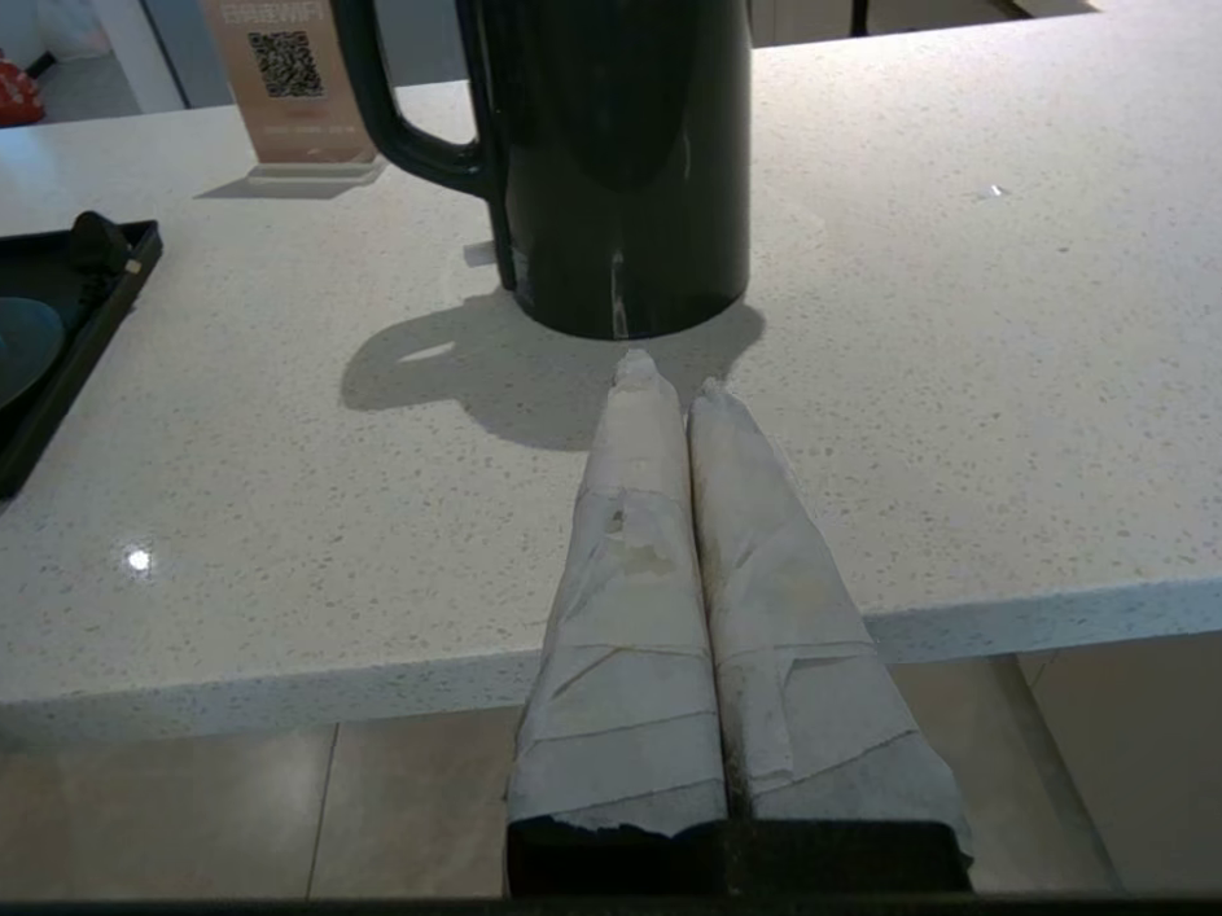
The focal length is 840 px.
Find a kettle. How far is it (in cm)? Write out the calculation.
Pixel: (608, 156)
Edge pixels: (403, 170), (749, 170)
Apparent span = 749 − 403 = 346 px
True span ≈ 17.1 cm
Distance = focal length × true span / apparent span = 840 × 17.1 / 346 = 41.5 cm
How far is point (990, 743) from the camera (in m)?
1.099
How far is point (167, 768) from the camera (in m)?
1.194
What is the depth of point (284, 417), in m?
0.418
